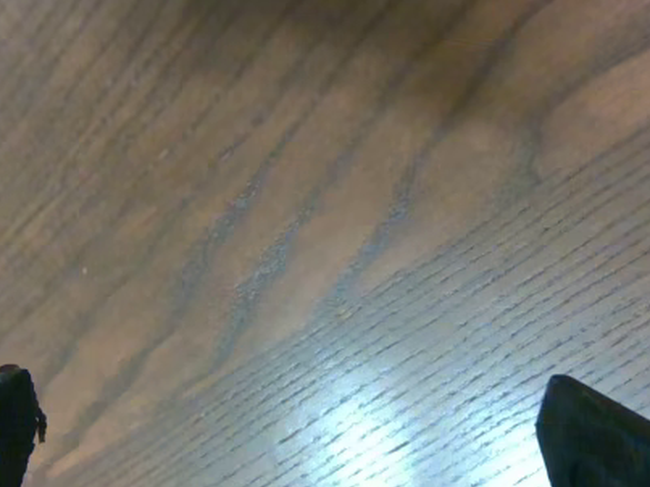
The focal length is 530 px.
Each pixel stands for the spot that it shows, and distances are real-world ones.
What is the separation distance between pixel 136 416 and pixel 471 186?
14.9 cm

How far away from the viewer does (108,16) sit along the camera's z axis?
0.545 feet

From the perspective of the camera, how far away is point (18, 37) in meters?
0.173

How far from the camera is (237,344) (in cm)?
18.5

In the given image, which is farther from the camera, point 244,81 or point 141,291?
point 141,291

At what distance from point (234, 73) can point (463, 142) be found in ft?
0.243

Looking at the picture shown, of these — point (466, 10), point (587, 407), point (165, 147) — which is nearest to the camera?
point (587, 407)

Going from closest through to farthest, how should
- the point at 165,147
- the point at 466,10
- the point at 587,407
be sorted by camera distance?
the point at 587,407, the point at 466,10, the point at 165,147

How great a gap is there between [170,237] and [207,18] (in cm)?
7.4

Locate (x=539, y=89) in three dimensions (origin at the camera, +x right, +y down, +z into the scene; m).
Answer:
(0.060, -0.044, 0.151)

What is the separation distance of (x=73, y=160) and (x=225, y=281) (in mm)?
70

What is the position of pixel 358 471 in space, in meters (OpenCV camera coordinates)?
(0.011, 0.080, 0.188)

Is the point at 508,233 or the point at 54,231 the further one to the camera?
the point at 54,231

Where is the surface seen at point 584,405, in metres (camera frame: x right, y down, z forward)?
(0.039, 0.025, 0.084)

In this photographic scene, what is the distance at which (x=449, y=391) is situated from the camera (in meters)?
0.176

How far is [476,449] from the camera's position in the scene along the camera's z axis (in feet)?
0.586

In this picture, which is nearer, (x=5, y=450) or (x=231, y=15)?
(x=5, y=450)

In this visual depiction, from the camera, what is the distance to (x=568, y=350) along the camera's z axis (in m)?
0.167

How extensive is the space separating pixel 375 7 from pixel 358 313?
3.75 inches

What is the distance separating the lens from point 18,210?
0.616 ft

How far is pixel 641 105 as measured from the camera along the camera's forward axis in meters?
0.148

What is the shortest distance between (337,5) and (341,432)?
141mm

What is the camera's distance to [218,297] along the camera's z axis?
0.598 feet
